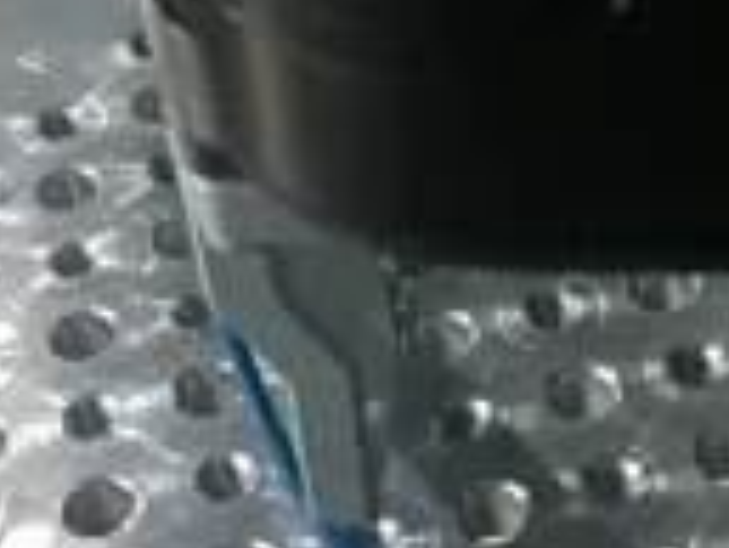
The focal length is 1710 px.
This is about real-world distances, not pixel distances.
What's the length of the vector from pixel [149, 223] to pixel [421, 330]? Tell me briefly.
Looks like 1.7 inches.
Of pixel [647, 471] and pixel [149, 223], which sits deeper in the scene? Tell me briefly.
Pixel [149, 223] is the farther one.
Which one is more in the foreground, pixel [166, 302] or pixel [324, 545]? Tell me briefly.
Going with pixel [324, 545].
